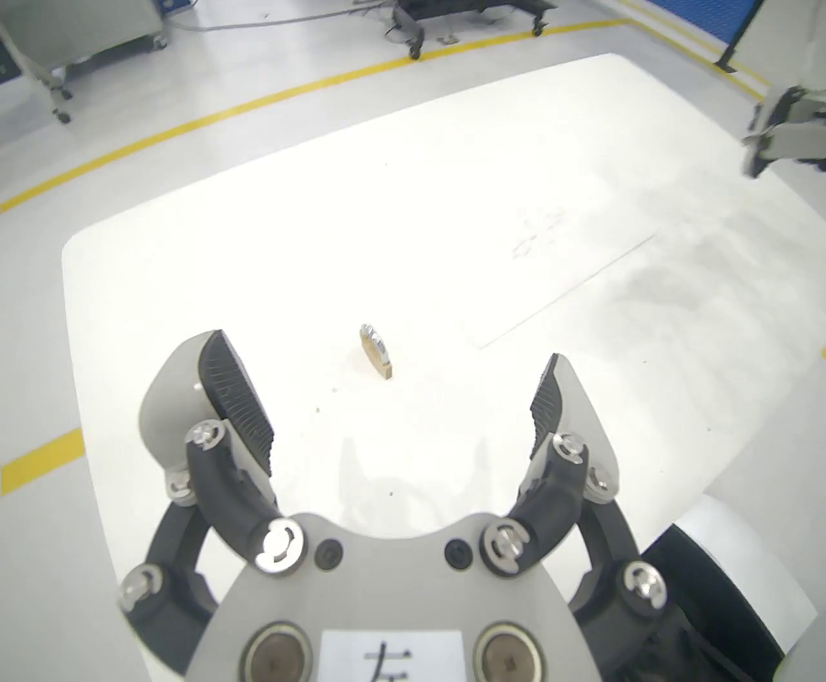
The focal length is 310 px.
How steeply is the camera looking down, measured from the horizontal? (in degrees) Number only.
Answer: 68
